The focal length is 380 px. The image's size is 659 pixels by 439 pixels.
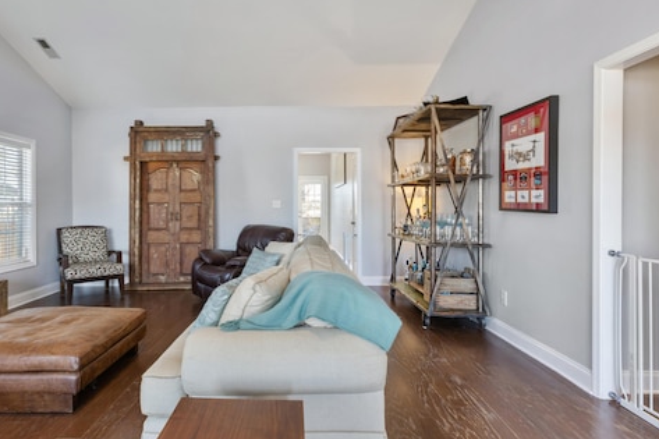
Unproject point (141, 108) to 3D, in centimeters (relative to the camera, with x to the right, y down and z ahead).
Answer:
(-272, -161, 510)

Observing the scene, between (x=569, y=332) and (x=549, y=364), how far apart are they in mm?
310

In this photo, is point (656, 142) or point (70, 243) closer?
point (656, 142)

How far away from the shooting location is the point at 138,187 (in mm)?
4942

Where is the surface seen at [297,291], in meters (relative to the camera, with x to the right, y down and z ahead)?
(-0.14, 0.30, 1.56)

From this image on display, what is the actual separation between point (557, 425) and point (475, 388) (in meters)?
0.47

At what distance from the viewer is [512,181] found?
10.9 ft

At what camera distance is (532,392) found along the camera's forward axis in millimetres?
2547

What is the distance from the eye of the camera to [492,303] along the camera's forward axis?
3690mm

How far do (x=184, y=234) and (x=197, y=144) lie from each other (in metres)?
1.29

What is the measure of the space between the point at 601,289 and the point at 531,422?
94 centimetres

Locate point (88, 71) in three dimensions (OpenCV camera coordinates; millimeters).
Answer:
(-3004, -1839, 4329)

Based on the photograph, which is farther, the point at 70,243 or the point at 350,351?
the point at 70,243

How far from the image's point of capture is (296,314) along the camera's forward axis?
1.53 m

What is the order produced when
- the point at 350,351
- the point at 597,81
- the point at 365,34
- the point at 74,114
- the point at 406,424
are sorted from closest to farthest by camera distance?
the point at 350,351
the point at 406,424
the point at 597,81
the point at 365,34
the point at 74,114

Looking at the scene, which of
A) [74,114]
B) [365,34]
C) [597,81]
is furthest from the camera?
[74,114]

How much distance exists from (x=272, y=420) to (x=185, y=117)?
496 centimetres

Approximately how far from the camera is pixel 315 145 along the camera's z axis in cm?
542

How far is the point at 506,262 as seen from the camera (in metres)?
3.47

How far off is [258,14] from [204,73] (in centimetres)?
115

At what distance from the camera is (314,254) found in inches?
91.9

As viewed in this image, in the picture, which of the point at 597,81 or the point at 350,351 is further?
the point at 597,81

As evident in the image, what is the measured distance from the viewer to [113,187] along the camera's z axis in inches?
201
